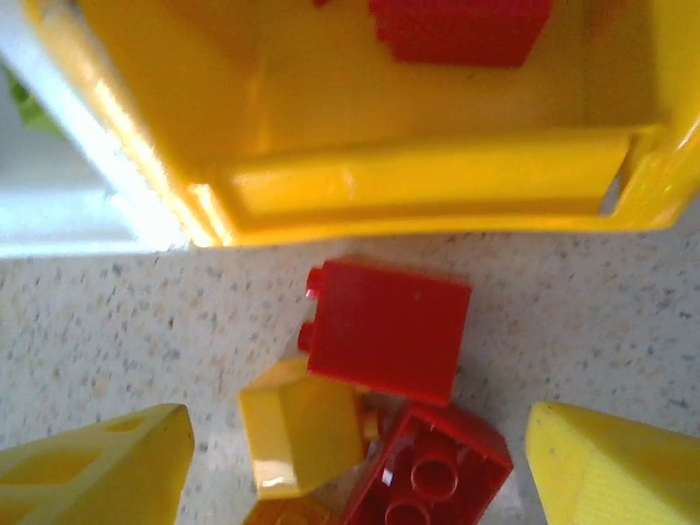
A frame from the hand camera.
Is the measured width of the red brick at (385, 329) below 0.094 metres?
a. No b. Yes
b

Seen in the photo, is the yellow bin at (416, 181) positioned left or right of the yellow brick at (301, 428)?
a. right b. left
a

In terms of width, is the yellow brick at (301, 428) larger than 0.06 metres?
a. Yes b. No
b

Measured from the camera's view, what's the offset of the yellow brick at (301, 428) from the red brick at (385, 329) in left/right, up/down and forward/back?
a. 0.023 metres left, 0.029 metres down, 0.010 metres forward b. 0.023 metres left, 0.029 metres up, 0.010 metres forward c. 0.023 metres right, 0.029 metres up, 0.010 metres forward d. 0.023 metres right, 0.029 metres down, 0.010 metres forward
a

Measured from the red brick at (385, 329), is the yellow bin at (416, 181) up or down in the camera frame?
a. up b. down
a

